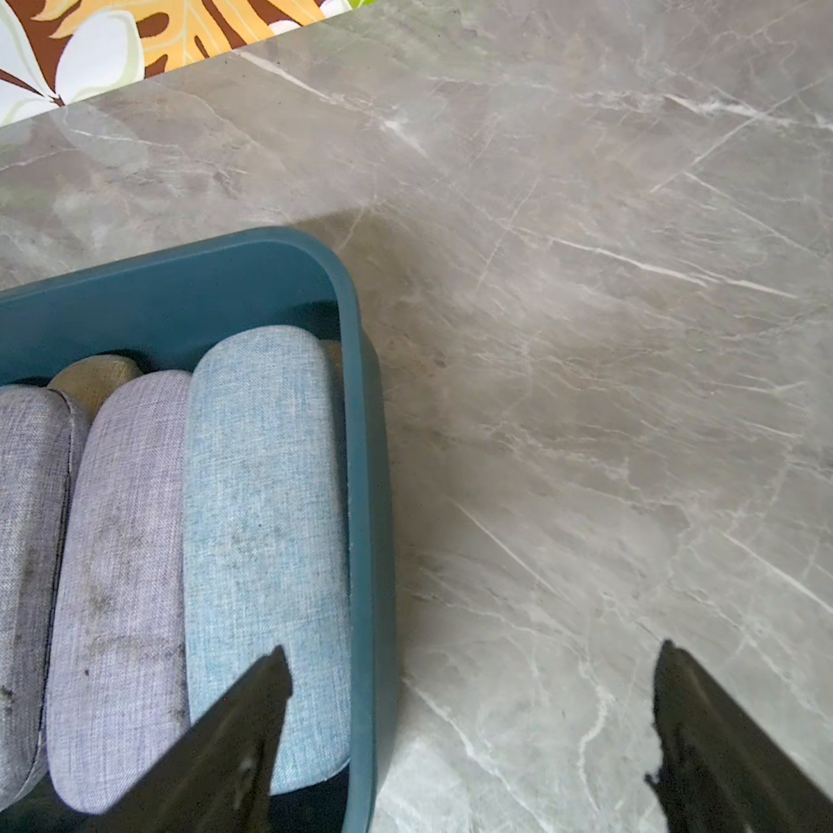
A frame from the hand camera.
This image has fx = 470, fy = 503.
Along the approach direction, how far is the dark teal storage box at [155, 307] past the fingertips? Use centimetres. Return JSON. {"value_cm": 17.5}
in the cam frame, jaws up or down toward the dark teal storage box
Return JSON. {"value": "up"}
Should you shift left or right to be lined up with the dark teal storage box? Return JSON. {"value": "left"}
